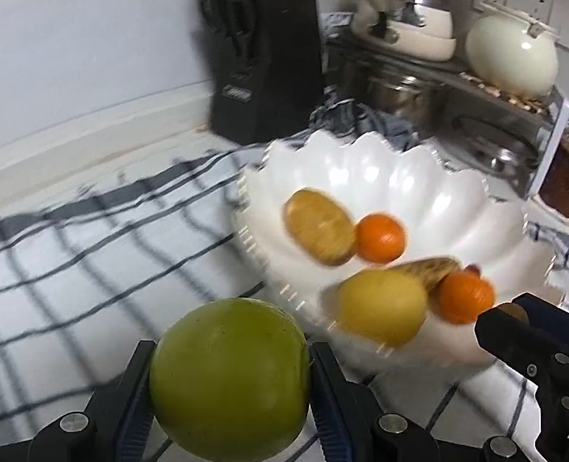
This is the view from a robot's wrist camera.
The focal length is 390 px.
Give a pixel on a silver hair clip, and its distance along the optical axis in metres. no silver hair clip in this image
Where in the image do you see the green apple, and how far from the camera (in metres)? (230, 379), 0.08 m
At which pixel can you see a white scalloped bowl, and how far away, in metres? (394, 178), 0.41 m
